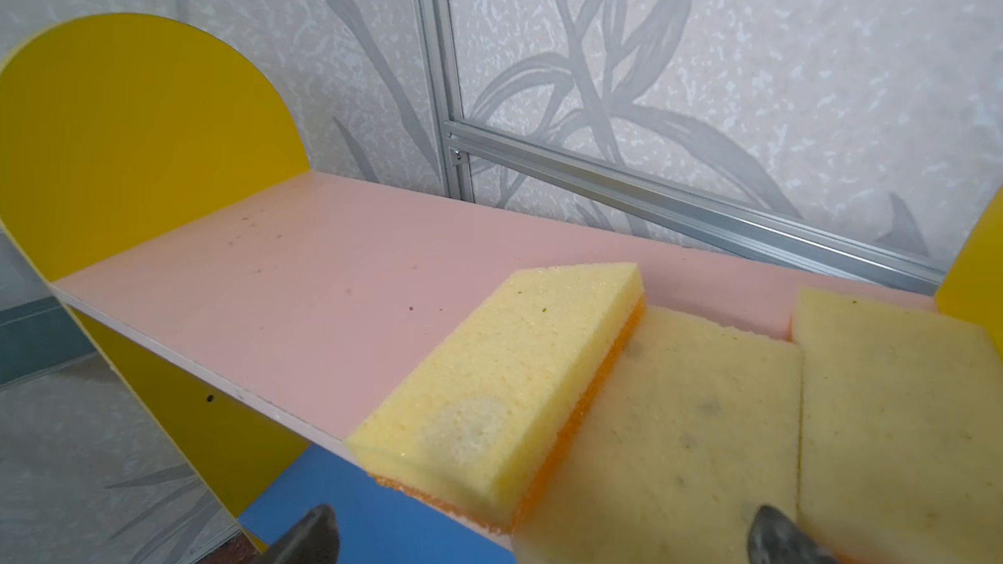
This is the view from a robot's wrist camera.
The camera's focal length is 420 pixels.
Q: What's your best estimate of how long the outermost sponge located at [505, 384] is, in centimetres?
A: 11.9
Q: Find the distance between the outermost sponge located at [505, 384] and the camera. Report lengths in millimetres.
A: 151
